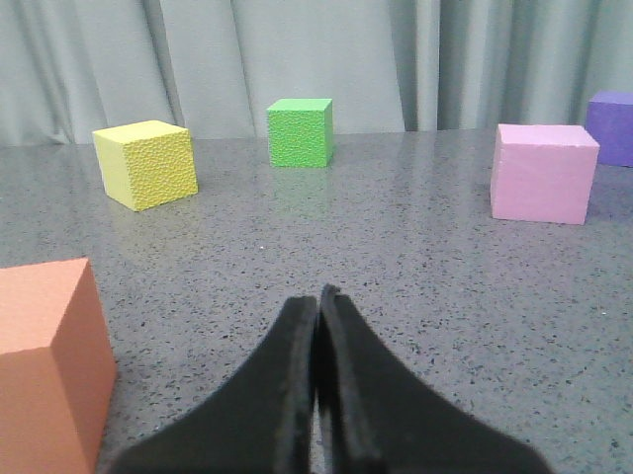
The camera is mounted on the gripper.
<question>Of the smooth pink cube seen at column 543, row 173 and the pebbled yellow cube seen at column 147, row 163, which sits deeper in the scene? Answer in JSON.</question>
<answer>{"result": "pebbled yellow cube"}</answer>
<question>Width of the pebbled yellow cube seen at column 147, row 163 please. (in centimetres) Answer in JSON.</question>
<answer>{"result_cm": 8.3}</answer>
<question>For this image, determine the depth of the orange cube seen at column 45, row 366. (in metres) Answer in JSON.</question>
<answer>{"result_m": 0.154}</answer>
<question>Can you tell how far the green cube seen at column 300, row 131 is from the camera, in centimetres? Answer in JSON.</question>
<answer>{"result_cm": 49.2}</answer>
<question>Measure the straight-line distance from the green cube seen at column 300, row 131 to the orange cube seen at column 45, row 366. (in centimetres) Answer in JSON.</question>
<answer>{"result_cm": 36.9}</answer>
